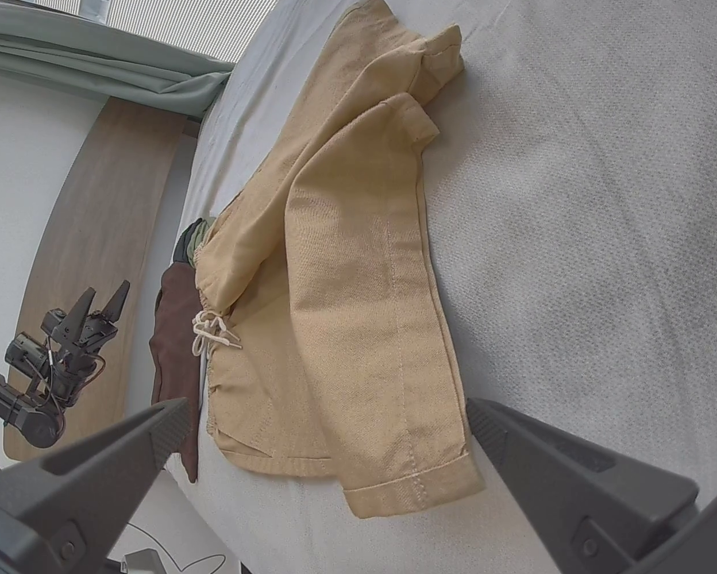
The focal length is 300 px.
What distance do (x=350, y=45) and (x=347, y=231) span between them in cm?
19.6

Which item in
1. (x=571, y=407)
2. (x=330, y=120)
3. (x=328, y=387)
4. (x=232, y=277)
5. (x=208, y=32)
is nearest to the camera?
(x=571, y=407)

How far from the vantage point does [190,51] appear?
85.9 centimetres

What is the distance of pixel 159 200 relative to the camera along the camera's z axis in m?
0.975

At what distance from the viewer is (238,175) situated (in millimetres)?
503

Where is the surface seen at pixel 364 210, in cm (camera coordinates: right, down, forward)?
(0.4, -4.6, 17.8)

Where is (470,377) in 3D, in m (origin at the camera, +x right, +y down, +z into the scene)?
(0.056, 0.045, 0.144)

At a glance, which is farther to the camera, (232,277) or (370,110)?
(232,277)

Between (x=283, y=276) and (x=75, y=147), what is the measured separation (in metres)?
1.273

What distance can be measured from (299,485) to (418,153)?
10.67 inches

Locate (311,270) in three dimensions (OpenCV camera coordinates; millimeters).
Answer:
(-27, -9, 166)

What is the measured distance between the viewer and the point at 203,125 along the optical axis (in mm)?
1048

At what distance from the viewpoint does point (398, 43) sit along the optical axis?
205 mm

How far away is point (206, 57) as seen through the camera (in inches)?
35.64

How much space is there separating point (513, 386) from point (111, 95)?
5.308 ft

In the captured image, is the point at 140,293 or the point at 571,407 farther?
the point at 140,293

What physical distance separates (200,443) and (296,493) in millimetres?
309

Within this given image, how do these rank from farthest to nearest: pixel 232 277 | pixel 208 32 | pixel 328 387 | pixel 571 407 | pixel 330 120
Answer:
1. pixel 208 32
2. pixel 232 277
3. pixel 330 120
4. pixel 328 387
5. pixel 571 407

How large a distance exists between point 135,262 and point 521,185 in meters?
1.127

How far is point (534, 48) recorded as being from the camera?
0.413 feet

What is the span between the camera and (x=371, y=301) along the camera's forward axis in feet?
0.526

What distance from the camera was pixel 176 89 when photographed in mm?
915

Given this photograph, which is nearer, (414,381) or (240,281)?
(414,381)
